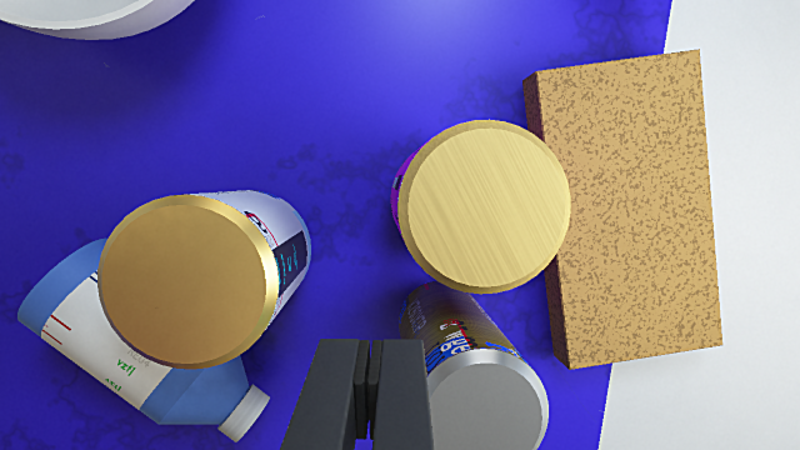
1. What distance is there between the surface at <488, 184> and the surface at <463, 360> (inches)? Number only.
2.8
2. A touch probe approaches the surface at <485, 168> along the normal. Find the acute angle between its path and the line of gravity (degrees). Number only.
0
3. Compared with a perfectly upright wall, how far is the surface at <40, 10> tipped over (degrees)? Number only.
32
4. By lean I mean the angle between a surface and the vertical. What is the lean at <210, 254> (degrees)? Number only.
90
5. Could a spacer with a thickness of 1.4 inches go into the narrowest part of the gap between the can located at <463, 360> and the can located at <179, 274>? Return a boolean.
true
